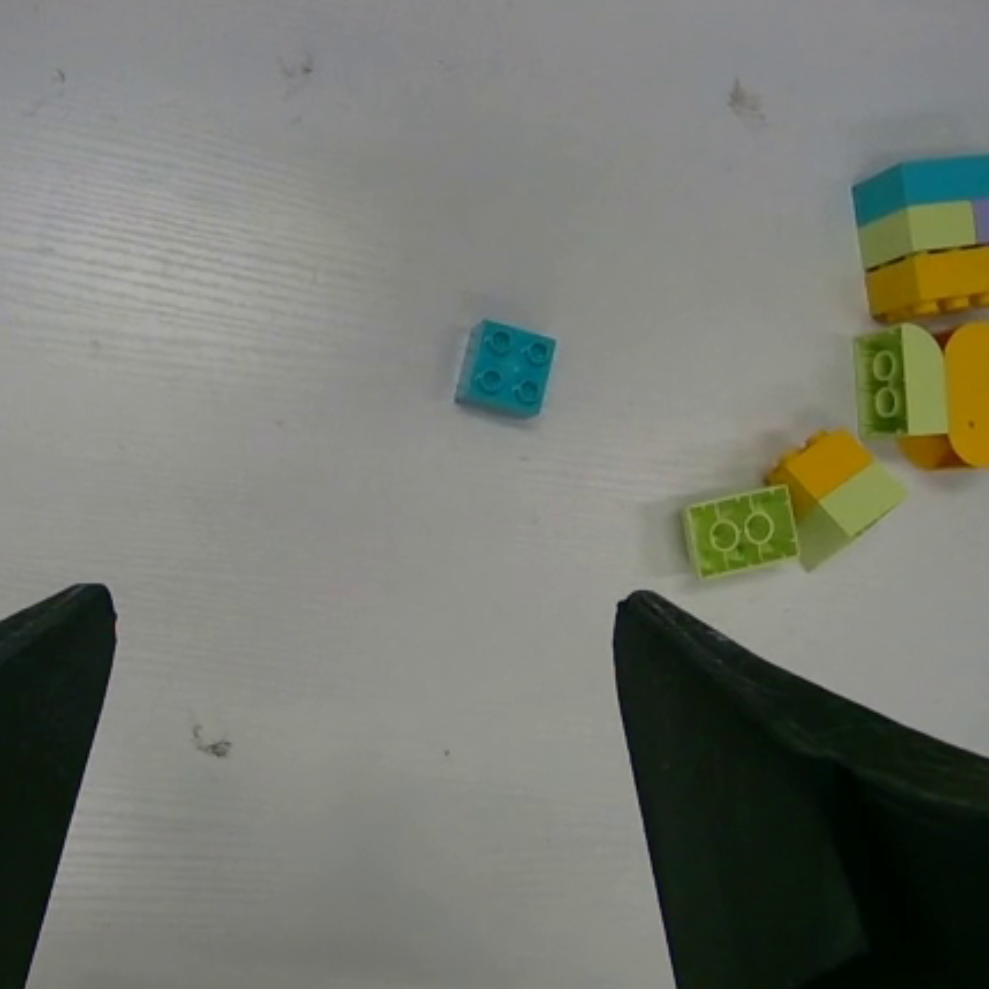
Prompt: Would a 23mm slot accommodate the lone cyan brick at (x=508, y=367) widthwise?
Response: no

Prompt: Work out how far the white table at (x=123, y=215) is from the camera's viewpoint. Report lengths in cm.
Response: Somewhere near 34.7cm.

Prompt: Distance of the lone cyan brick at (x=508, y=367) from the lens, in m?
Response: Looks like 0.355m.

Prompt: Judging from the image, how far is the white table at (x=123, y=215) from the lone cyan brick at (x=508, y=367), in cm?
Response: Roughly 16.1cm in a straight line.

